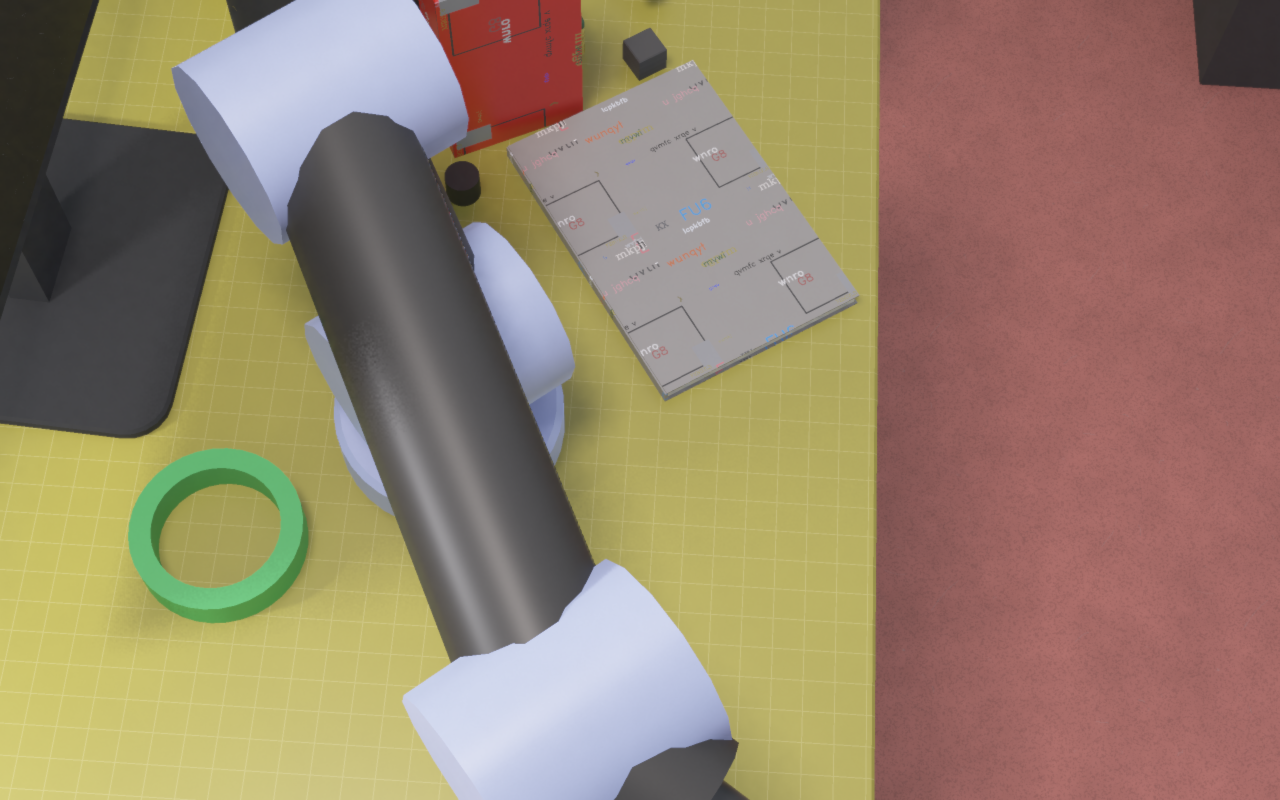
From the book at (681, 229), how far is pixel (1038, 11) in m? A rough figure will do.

1.2 meters.

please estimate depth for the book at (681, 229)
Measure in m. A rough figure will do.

1.2 meters.

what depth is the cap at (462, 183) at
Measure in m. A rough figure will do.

1.2 meters.

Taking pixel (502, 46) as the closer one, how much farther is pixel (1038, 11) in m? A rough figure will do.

1.2 meters.

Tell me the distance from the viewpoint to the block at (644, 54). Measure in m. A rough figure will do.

1.3 meters.

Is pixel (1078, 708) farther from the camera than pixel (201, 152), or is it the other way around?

Pixel (1078, 708).

